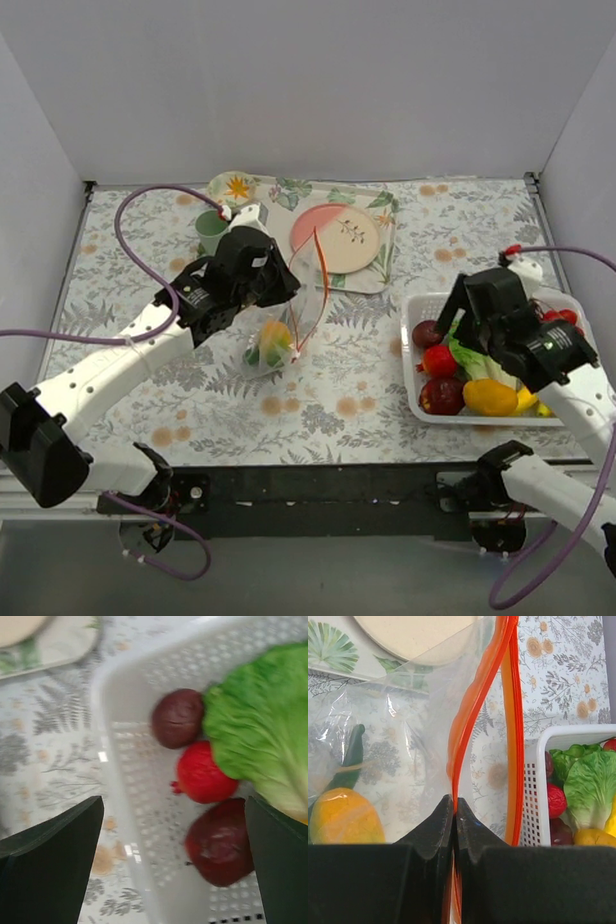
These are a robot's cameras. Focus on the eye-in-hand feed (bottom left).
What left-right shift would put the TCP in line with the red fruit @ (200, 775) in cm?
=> Close to 2.5 centimetres to the right.
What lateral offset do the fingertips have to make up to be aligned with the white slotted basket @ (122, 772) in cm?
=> About 4.7 centimetres to the left.
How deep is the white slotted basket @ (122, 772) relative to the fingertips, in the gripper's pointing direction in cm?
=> Something like 7.8 centimetres.
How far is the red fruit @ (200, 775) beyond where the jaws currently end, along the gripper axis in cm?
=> 8.3 centimetres or so.
